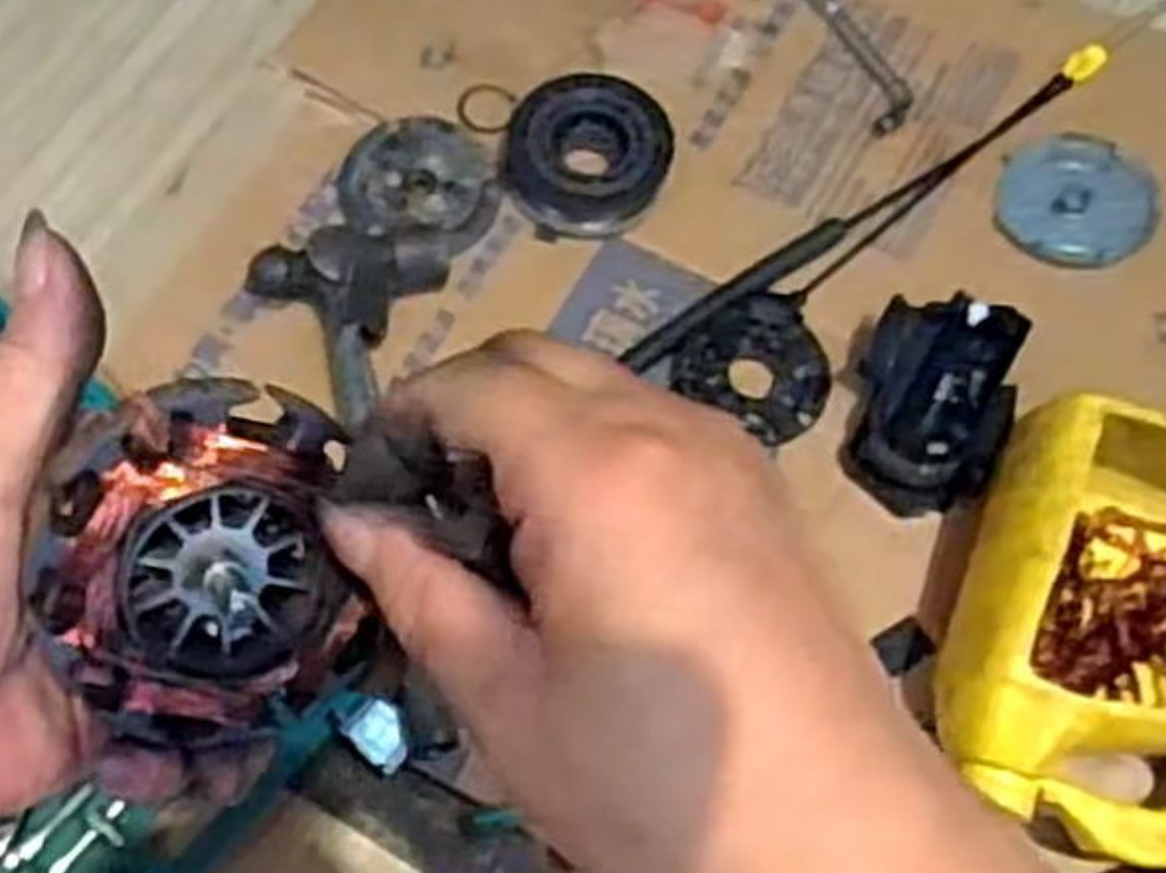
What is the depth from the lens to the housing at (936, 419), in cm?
82.0
